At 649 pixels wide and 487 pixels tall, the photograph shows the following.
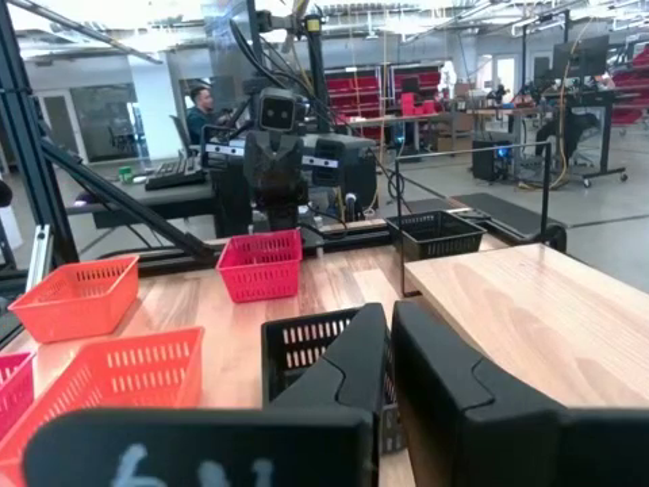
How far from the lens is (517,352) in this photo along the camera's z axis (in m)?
0.354

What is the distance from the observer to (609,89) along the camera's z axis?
3689 millimetres

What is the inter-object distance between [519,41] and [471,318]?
4.298 m

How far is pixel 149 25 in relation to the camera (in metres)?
3.529

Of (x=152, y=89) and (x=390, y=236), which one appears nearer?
(x=390, y=236)

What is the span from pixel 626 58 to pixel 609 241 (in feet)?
7.259

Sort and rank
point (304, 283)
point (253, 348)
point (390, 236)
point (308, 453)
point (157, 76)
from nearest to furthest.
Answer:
point (308, 453), point (253, 348), point (304, 283), point (390, 236), point (157, 76)

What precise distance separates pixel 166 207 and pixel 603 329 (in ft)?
3.770

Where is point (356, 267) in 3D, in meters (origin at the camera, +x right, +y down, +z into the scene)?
(0.054, 0.039, 0.723)

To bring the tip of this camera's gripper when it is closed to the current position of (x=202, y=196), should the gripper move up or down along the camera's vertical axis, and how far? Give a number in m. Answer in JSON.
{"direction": "up", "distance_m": 0.153}

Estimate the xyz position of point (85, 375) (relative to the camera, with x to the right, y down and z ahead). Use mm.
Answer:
(-227, 126, 425)

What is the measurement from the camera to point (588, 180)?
380.3cm

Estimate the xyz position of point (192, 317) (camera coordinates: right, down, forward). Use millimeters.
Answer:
(-181, 102, 612)

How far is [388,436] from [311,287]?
0.364 metres

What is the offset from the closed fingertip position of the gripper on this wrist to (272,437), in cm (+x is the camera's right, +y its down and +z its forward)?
(-2.1, -0.4, -7.4)

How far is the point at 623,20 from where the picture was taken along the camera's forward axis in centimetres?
371.9

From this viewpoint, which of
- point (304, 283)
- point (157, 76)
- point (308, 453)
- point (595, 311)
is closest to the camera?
point (308, 453)

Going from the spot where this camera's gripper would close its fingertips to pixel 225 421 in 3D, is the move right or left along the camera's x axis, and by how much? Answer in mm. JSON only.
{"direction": "left", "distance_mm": 24}

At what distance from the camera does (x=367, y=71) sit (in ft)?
12.663

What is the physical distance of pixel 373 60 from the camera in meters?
3.878

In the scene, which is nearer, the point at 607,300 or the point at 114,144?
the point at 607,300

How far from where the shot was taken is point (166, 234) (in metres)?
0.780

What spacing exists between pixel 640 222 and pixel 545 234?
2992 millimetres

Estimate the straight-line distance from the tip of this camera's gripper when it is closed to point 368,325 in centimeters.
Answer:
2.2

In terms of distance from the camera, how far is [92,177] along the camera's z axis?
744 millimetres

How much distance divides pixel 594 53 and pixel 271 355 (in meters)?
4.411
